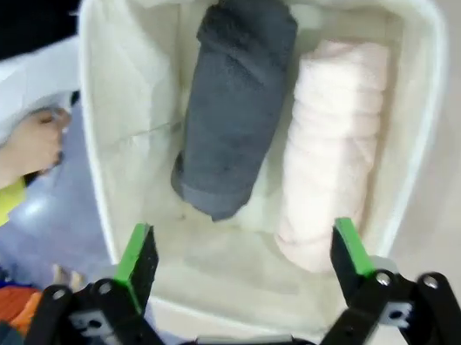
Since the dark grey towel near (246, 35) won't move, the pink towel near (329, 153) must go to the left in the image to meet it.
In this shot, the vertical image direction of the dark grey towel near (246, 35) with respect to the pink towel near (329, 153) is up.
